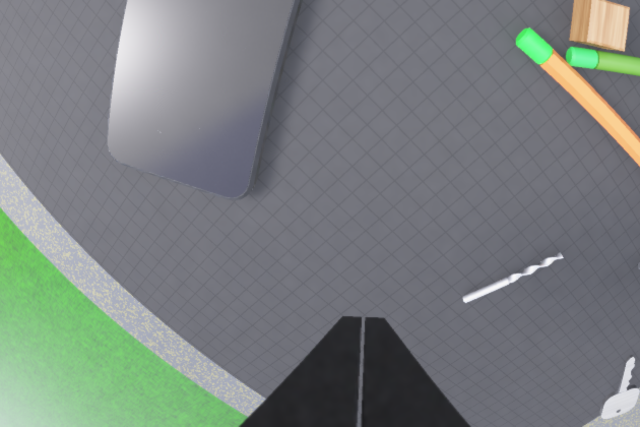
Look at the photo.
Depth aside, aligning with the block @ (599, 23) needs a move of 0.085 m to the right and 0.094 m up.
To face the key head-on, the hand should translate 0.168 m to the right and 0.123 m down.
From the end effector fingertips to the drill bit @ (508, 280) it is 0.089 m.
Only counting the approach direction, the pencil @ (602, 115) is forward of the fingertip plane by 0.051 m.
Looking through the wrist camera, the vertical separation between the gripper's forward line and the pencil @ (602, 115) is 0.058 m up.
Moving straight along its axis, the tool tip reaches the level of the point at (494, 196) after 0.059 m.
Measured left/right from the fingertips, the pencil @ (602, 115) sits 0.096 m to the right.
